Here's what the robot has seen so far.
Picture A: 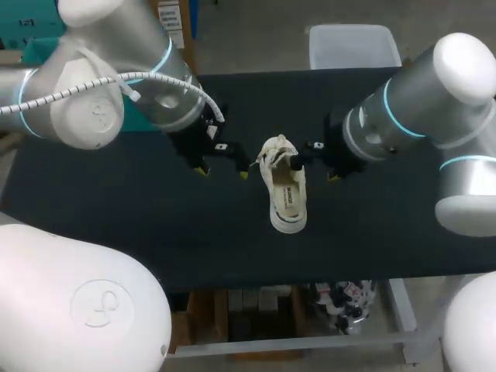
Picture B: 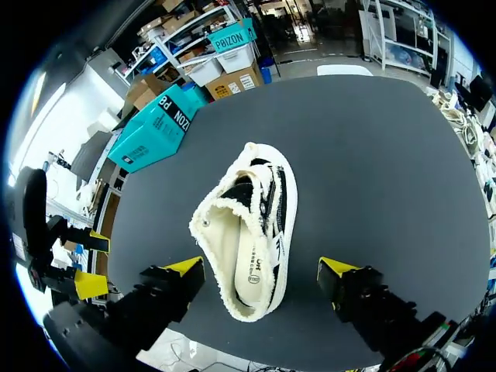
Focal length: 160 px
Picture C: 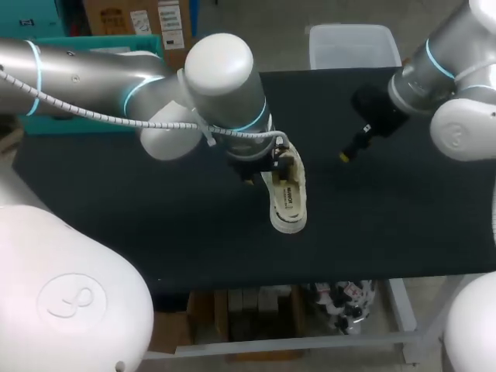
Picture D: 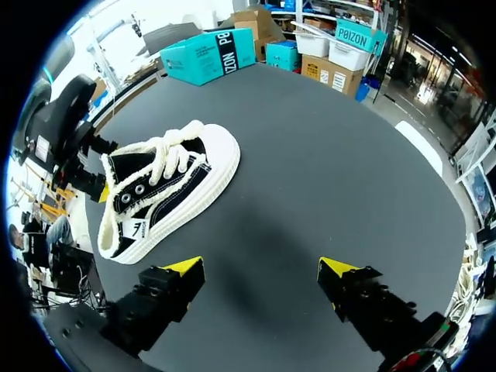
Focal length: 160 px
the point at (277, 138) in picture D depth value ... 10.0 inches
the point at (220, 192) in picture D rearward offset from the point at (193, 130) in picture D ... 1.9 inches
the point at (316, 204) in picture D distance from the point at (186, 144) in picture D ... 7.0 inches
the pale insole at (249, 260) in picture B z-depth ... 8.4 inches
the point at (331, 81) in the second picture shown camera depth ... 14.0 inches
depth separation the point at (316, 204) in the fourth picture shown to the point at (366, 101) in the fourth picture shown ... 52.0 inches
